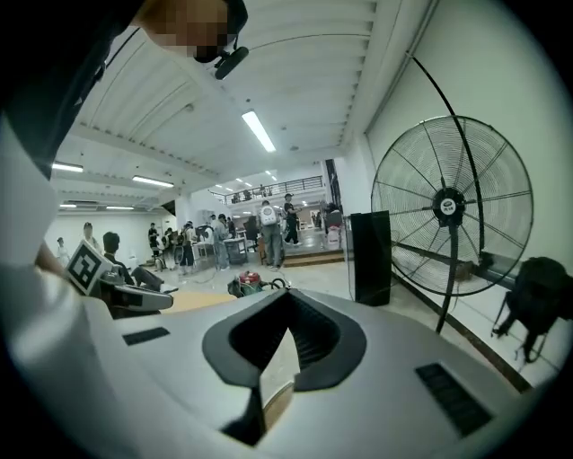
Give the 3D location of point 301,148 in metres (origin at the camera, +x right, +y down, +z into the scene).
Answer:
(0.396, -2.170, 3.293)

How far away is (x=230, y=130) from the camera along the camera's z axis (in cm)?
215.3

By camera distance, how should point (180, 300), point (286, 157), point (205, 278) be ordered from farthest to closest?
point (286, 157) > point (205, 278) > point (180, 300)

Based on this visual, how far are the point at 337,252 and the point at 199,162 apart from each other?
430.9cm

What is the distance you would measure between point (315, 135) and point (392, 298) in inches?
134.91

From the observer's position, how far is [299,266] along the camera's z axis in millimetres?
3239

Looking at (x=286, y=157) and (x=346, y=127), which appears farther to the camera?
(x=286, y=157)

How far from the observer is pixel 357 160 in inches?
101.37

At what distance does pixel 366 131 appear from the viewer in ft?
6.903

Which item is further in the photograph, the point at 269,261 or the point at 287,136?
the point at 269,261

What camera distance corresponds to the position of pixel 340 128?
2.493m

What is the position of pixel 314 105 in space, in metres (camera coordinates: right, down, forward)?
(0.482, -2.119, 1.791)

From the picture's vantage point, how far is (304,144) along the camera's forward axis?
10.122ft

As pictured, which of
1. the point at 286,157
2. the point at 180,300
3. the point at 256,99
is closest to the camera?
the point at 180,300

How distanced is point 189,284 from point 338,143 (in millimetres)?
5210

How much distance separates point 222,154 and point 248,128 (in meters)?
1.129

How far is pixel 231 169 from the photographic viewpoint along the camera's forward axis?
3.898 m

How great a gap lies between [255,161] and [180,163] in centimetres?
205.3

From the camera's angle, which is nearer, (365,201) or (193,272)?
(365,201)

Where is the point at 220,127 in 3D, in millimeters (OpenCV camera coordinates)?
(-1236, -1875, 2009)

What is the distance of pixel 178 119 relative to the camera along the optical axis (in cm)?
145.1

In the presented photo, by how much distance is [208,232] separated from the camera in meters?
3.335

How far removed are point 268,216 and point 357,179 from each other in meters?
2.221
